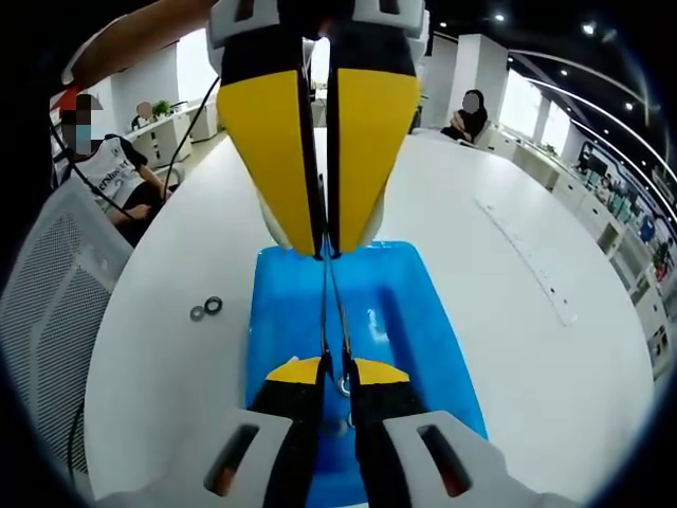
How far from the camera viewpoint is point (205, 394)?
12.3cm

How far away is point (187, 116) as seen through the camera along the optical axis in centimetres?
236.5

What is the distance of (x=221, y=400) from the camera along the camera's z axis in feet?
0.401

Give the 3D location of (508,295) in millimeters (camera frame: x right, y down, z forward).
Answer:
(198, 44, 209)

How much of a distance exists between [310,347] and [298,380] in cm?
8.3

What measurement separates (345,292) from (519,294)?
0.720ft

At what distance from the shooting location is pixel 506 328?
0.179m

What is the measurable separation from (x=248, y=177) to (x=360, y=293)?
30.3cm

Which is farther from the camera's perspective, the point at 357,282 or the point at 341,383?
the point at 357,282

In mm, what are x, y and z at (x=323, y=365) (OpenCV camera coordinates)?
(-8, 50, 97)

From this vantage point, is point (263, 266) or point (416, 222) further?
point (416, 222)

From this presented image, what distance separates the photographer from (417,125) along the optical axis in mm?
2226

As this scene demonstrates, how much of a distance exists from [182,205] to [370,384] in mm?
371

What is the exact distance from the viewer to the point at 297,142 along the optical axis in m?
0.045

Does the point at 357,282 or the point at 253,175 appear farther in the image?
the point at 357,282

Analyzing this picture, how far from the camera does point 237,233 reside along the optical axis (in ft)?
0.825

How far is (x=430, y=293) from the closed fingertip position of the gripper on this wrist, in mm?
71

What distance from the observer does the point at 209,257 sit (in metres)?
0.220

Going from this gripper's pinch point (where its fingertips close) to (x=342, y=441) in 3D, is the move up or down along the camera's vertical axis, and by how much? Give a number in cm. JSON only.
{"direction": "down", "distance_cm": 5.8}

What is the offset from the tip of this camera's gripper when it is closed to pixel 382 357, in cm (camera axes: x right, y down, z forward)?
(2.8, 1.4, 3.3)

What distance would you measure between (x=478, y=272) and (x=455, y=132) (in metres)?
2.292

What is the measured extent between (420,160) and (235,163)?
0.429 m

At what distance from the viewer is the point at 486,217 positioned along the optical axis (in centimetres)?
32.7

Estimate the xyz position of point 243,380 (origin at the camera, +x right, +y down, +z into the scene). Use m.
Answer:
(-0.072, 0.090, 0.137)

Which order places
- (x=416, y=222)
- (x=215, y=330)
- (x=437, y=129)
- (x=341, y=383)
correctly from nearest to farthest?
1. (x=341, y=383)
2. (x=215, y=330)
3. (x=416, y=222)
4. (x=437, y=129)

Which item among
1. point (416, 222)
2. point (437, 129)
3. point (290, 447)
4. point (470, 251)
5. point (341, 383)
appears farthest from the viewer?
point (437, 129)

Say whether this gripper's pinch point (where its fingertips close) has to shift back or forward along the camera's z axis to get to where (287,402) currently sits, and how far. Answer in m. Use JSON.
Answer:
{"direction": "back", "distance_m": 0.060}
